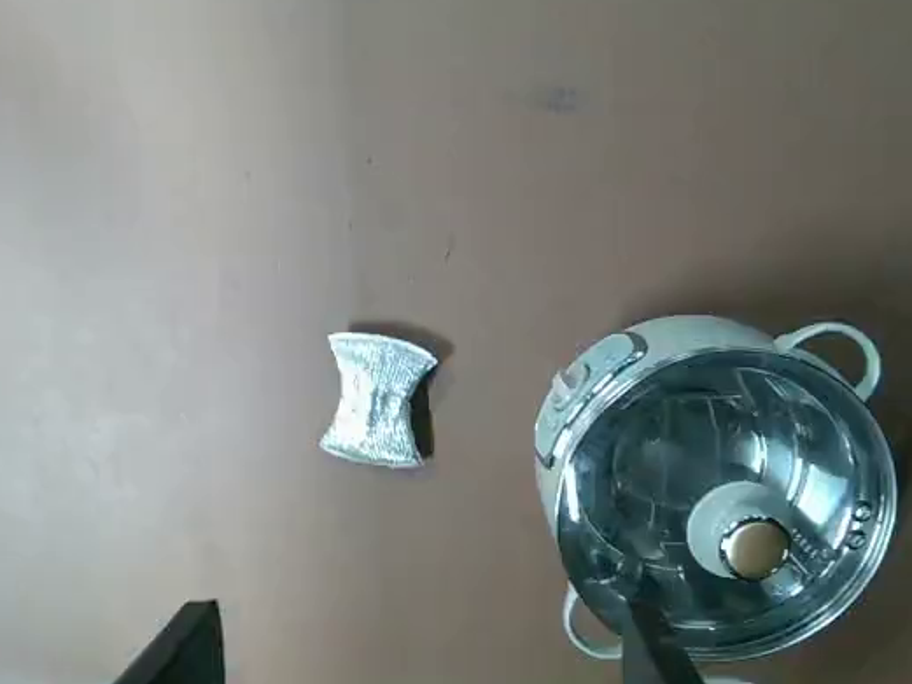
Ignoring sideways offset, the silver sponge is ahead of the fingertips along the approach axis by 16.9 inches.
